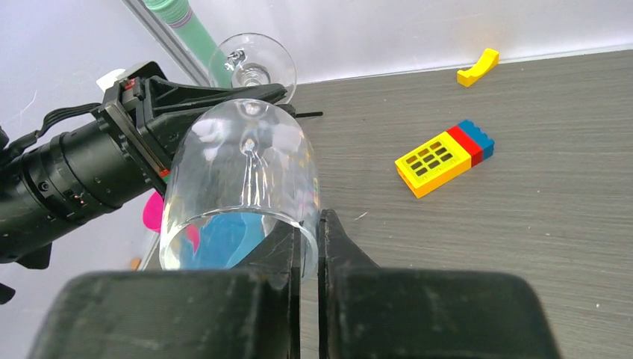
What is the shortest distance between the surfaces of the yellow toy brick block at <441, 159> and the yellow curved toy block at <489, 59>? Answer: 133 millimetres.
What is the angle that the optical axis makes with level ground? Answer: 50 degrees.
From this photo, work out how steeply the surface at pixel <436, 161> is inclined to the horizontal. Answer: 2 degrees.
